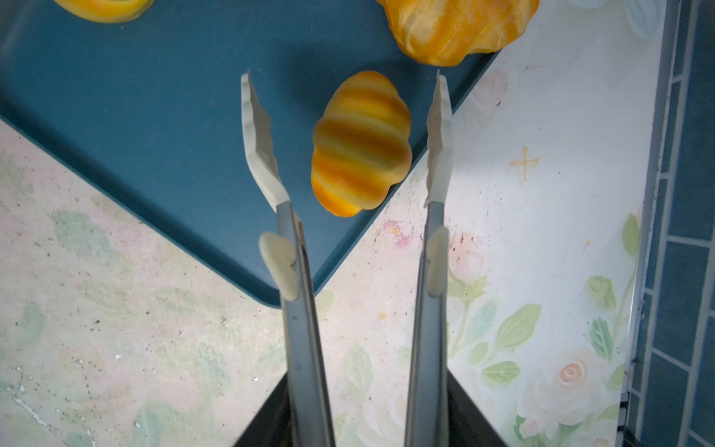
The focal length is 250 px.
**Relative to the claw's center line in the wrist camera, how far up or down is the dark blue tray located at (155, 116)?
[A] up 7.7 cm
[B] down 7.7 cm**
[A] up 7.7 cm

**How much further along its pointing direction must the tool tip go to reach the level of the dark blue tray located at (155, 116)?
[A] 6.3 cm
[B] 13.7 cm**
[B] 13.7 cm

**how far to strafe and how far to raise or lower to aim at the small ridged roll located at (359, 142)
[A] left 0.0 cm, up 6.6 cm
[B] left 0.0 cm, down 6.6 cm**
[A] left 0.0 cm, up 6.6 cm

